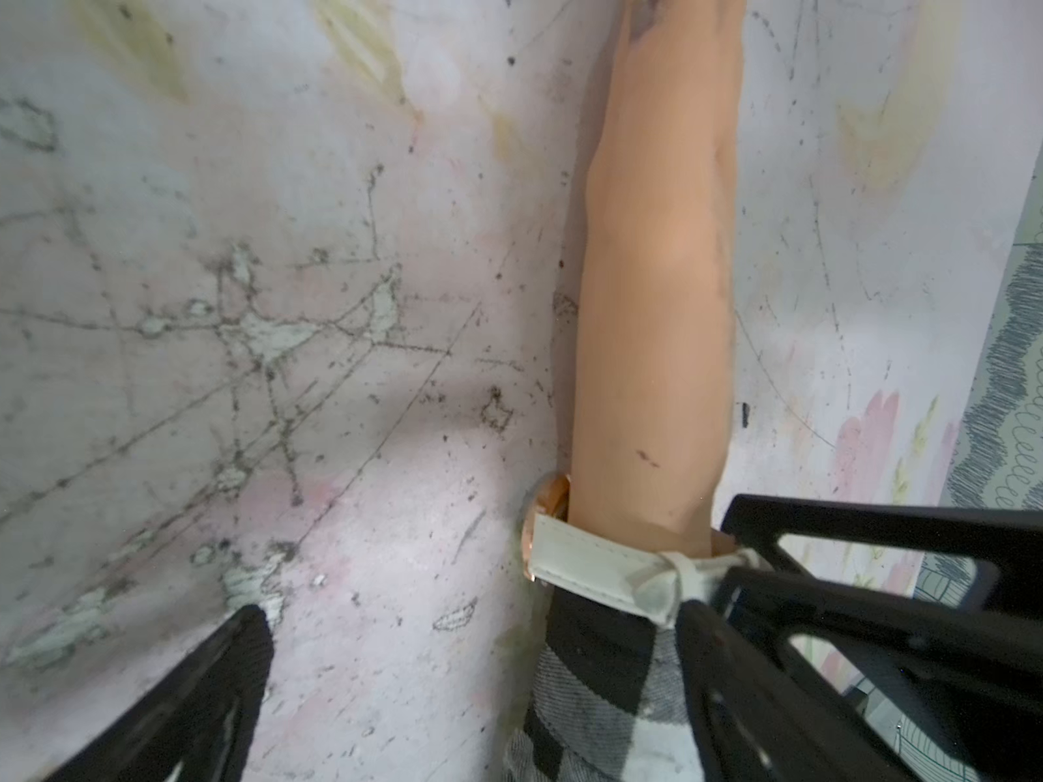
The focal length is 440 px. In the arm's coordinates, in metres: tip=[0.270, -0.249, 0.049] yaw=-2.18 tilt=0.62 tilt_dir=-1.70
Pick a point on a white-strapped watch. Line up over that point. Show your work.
White-strapped watch: at (639, 582)
Where the gripper would land: (406, 549)
Gap right in the picture ≈ 0.044 m
Gap up in the picture ≈ -0.001 m
Picture right, in the arm's axes = (cos(yaw), sin(yaw)) = (cos(-2.18), sin(-2.18)) = (-0.572, -0.820)
Picture up, in the arm's axes = (-sin(yaw), cos(yaw)) = (0.820, -0.572)
Move = gap right · picture right + gap up · picture up = 0.044 · (-0.572, -0.820) + (-0.001) · (0.820, -0.572) = (-0.026, -0.036) m
Target = tip + move = (0.270, -0.249) + (-0.026, -0.036) = (0.244, -0.285) m
Length of the move = √((-0.026)² + (-0.036)²) = 0.044 m
Lined up already (within 0.02 m)? 0.044 ≥ 0.02, so no
